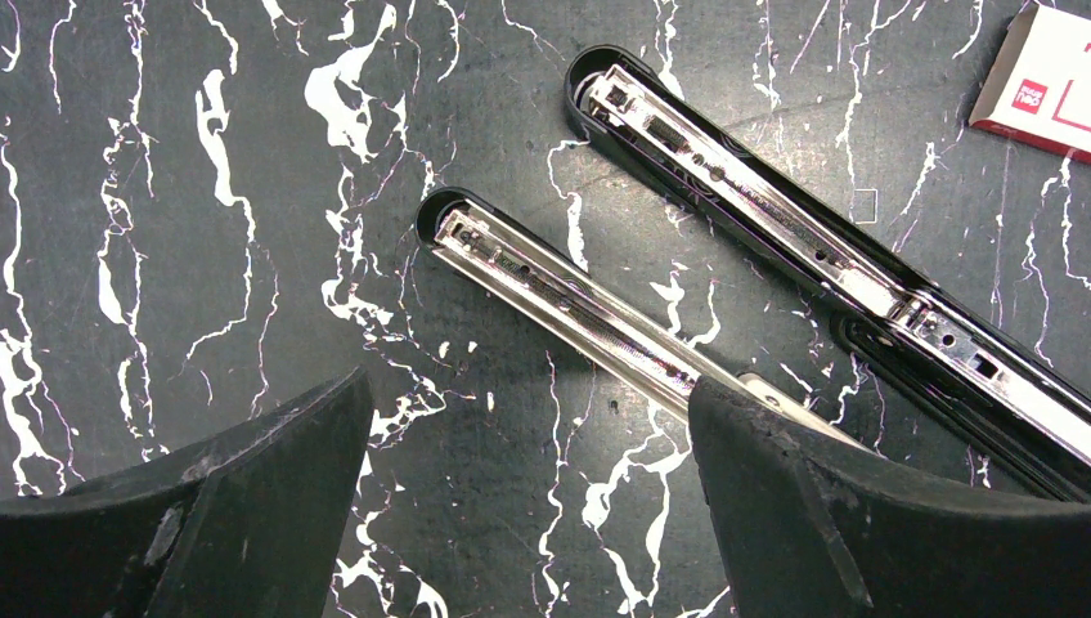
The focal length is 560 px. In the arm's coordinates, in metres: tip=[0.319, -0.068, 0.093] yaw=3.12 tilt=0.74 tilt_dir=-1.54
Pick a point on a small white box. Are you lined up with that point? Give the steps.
Small white box: at (1032, 106)
Spot straight below the gripper: (539, 332)
Gap right in the picture ~ 0.172 m
Gap up in the picture ~ 0.083 m
Picture right, in the arm's axes = (cos(yaw), sin(yaw)) = (cos(3.12), sin(3.12)) = (-1.000, 0.022)
Picture up, in the arm's axes = (-sin(yaw), cos(yaw)) = (-0.022, -1.000)
Move = gap right * picture right + gap up * picture up = 0.172 * (-1.000, 0.022) + 0.083 * (-0.022, -1.000) = (-0.174, -0.079) m
Target = tip + move = (0.319, -0.068) + (-0.174, -0.079) = (0.145, -0.147) m
Distance to move = sqrt((-0.174)**2 + (-0.079)**2) = 0.191 m
Lined up (within 0.02 m)? 0.191 >= 0.02, so no
